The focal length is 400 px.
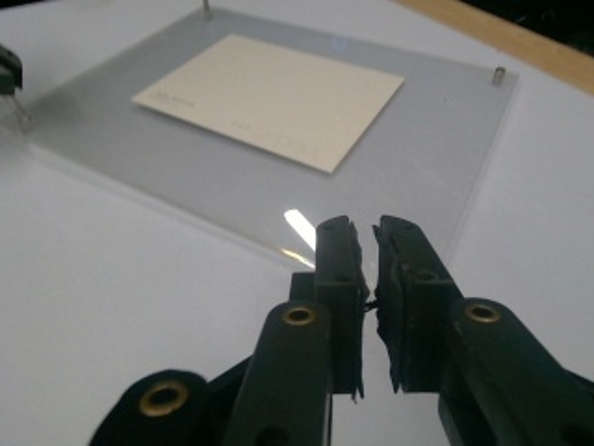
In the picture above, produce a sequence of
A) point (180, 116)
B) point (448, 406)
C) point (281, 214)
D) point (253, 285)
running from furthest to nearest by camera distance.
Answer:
1. point (180, 116)
2. point (281, 214)
3. point (253, 285)
4. point (448, 406)

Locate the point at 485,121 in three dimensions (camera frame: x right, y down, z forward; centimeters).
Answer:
(14.5, -7.8, 29.9)

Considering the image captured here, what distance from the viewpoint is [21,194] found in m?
0.282

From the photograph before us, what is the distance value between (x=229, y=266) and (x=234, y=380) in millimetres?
165

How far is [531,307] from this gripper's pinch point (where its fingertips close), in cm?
14.0

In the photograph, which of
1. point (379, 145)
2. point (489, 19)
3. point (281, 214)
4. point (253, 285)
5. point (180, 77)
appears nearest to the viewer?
point (253, 285)

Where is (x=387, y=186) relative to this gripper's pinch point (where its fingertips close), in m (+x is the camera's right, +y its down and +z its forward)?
(0.041, -0.030, 0.150)

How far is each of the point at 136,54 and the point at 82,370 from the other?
315mm

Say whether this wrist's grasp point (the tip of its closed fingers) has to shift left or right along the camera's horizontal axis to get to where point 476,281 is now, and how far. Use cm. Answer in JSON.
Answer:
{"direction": "right", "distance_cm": 7.9}

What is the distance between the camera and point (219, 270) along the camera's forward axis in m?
0.229

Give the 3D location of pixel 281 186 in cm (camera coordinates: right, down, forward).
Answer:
(-1.0, -2.4, 26.8)

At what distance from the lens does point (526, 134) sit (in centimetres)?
28.6

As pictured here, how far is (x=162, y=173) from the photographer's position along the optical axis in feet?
0.933

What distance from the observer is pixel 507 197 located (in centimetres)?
24.7

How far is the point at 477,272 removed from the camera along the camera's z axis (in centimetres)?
21.4

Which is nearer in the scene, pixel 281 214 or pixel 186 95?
pixel 281 214

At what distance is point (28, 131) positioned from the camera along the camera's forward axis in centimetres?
32.9

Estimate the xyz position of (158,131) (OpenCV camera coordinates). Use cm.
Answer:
(-10.5, -7.0, 31.8)

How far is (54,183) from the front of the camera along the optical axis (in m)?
0.286

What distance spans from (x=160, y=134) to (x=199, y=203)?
0.279 ft

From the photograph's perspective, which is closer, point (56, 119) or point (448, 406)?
point (448, 406)

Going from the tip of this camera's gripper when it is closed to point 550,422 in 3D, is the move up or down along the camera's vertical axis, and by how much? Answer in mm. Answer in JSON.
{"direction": "down", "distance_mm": 18}

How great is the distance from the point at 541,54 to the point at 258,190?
341 mm

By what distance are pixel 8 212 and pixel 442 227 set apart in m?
0.273

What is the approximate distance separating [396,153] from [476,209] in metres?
0.070

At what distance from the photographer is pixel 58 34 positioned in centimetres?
44.4
